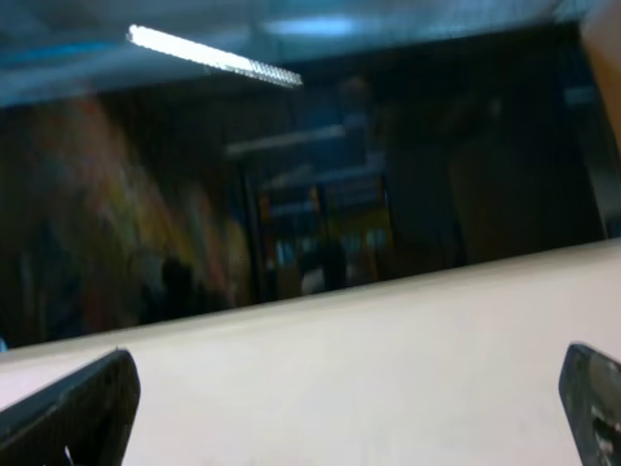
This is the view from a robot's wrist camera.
Estimate how far the spot at pixel (481, 289) lies from the spot at pixel (454, 179) in the physical scene. 19.2 cm
Is the spot at pixel (604, 395) or the spot at pixel (481, 289) the nearer one? The spot at pixel (604, 395)
Range to the spot at pixel (454, 179)? 70.6 cm
Let me know whether the spot at pixel (461, 357) is farther from the camera than 30 cm. Yes
From the camera, how far is the spot at pixel (506, 321)? 64.6 cm
Estimate the true distance between the spot at pixel (604, 395) and the spot at pixel (13, 190). 90.3 cm
How far into the scene is the spot at pixel (241, 334), counting from the camera? 67.1 cm
Estimate the distance between the camera and the spot at pixel (13, 190). 76.7 cm
